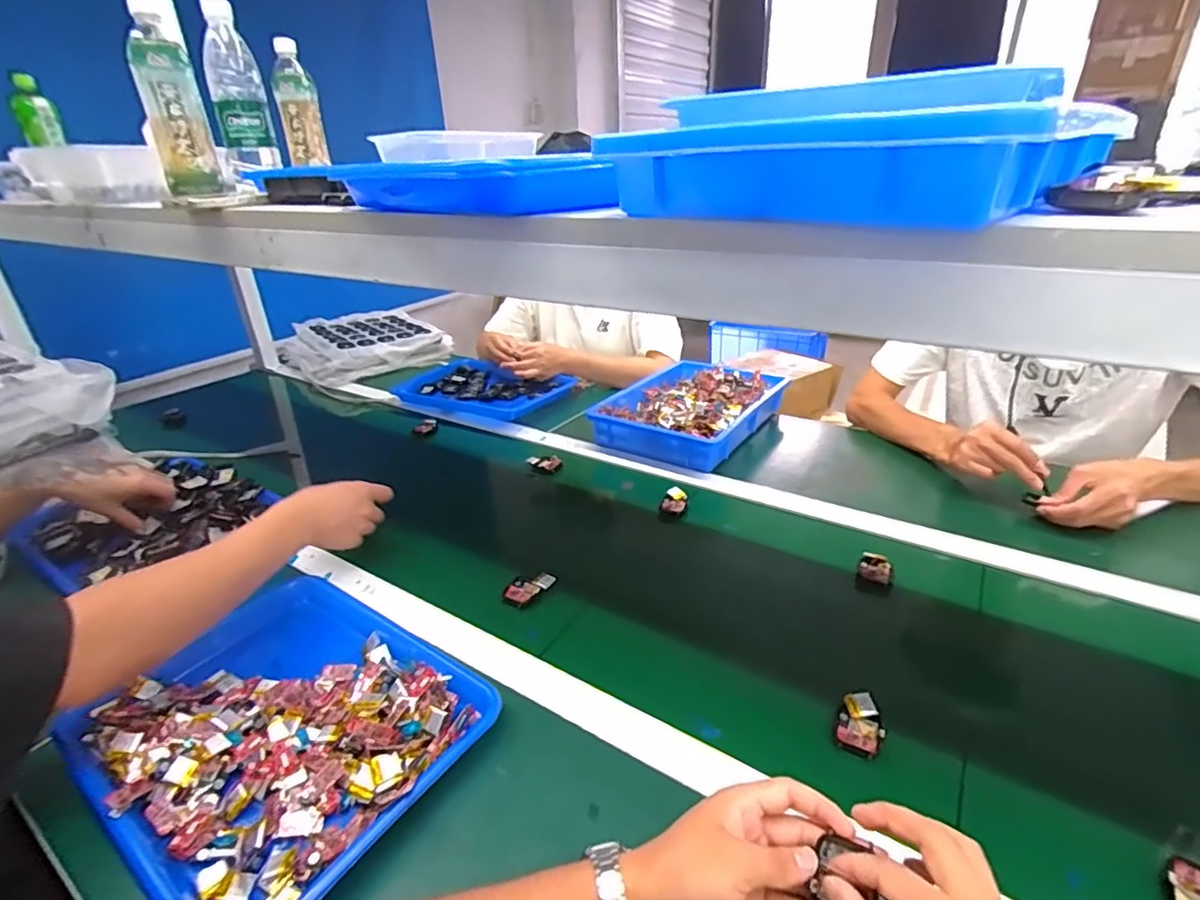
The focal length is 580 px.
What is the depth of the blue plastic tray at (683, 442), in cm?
108.4
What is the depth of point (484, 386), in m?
1.177
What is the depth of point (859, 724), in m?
0.492
